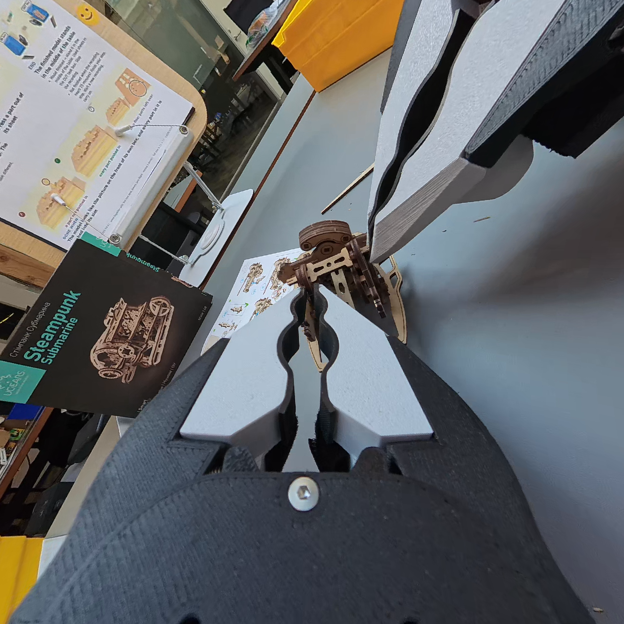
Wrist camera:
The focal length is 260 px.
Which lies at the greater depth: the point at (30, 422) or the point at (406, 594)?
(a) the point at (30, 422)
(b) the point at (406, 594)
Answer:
a
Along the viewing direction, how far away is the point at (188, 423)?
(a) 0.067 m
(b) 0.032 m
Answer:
a
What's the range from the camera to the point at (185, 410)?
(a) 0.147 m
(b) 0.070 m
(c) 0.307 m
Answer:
b
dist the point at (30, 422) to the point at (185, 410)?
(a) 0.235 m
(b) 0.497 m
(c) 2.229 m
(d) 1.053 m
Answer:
c
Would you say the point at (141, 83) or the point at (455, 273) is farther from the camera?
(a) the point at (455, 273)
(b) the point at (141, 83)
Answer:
b
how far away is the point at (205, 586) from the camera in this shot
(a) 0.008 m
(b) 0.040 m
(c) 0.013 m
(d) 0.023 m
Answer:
b
